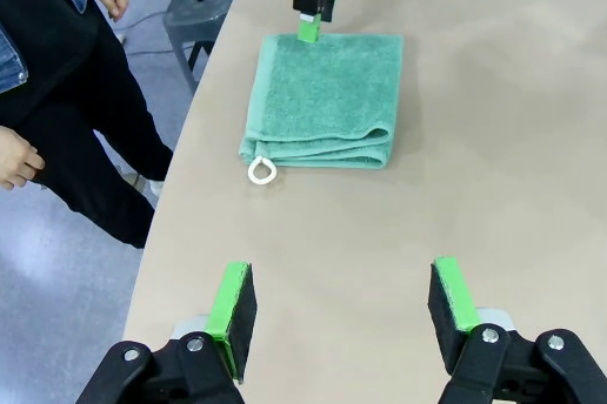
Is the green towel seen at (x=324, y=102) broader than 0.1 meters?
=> yep
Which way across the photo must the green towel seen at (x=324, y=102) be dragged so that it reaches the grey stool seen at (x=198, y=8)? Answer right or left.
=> left
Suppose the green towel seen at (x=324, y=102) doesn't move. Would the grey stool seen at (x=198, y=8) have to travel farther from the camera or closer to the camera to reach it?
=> closer
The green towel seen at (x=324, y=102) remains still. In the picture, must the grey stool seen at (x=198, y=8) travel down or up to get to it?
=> down
